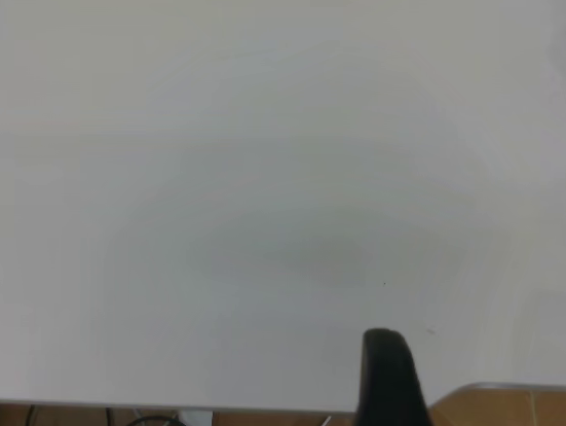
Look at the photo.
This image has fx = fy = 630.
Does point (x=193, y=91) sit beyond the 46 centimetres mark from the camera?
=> Yes
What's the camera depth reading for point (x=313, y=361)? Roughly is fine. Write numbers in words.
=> Forty-seven centimetres
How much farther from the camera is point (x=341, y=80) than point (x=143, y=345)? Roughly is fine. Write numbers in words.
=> Eleven centimetres
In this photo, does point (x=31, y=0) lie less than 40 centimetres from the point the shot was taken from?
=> No
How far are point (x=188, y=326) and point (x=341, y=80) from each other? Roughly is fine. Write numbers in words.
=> Twenty-seven centimetres
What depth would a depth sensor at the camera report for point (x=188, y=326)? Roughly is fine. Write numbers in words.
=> Forty-nine centimetres
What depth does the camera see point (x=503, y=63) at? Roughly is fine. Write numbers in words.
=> Fifty-nine centimetres
